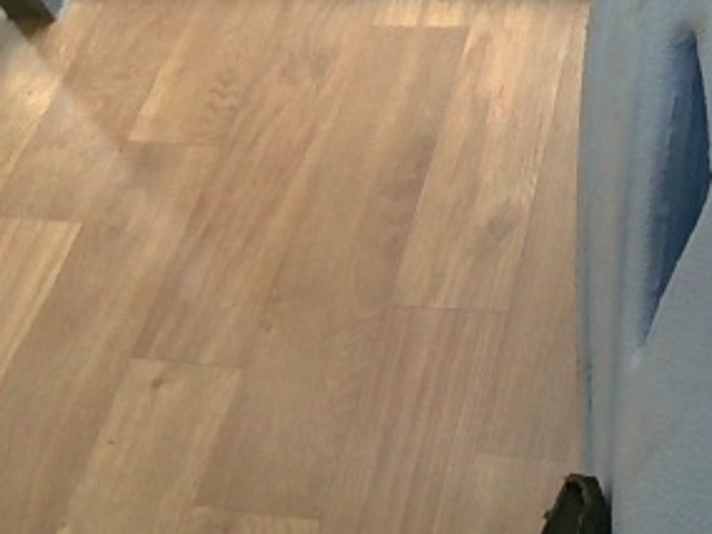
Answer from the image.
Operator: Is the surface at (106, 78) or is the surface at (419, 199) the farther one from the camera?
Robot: The surface at (106, 78)
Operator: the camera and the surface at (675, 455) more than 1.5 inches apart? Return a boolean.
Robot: True
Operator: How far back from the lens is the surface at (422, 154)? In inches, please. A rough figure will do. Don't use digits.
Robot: Thirty-five inches
